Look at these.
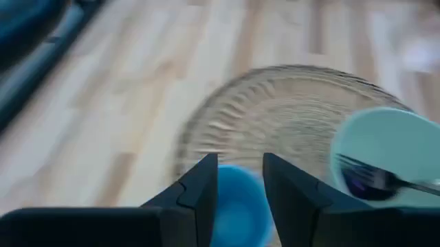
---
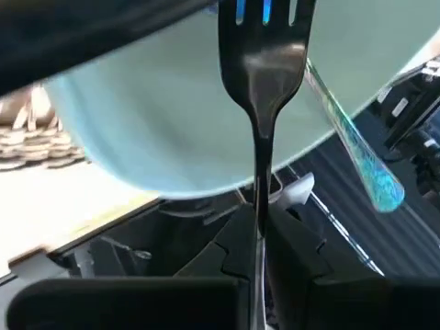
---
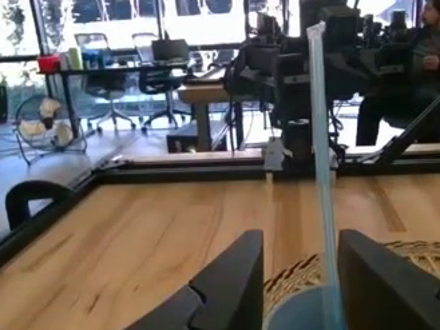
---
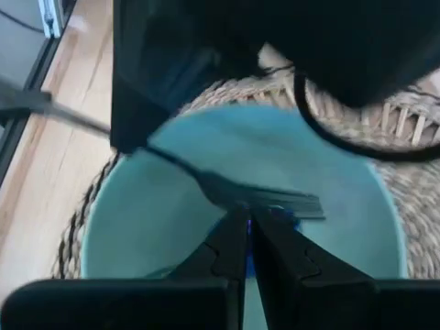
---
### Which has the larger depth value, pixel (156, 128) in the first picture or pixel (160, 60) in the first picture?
pixel (160, 60) in the first picture

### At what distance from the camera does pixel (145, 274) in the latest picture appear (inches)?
6.4

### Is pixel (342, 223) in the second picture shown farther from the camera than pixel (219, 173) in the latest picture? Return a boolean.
true

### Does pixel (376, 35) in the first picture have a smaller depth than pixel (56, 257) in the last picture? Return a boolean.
false

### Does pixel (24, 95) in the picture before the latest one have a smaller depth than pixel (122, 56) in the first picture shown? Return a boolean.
false

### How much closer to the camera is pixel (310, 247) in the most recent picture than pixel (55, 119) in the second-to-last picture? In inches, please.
187.8

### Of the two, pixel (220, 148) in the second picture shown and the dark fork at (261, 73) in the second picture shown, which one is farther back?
pixel (220, 148) in the second picture shown

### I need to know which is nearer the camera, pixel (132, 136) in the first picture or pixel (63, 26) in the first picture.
pixel (132, 136) in the first picture

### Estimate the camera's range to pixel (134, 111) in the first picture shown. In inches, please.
14.8

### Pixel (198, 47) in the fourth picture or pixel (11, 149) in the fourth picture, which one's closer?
pixel (198, 47) in the fourth picture

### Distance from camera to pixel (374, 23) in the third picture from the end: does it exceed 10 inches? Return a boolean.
false

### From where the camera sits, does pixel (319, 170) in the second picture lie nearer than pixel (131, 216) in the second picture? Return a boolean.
false

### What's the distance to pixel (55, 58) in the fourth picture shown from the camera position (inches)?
14.2

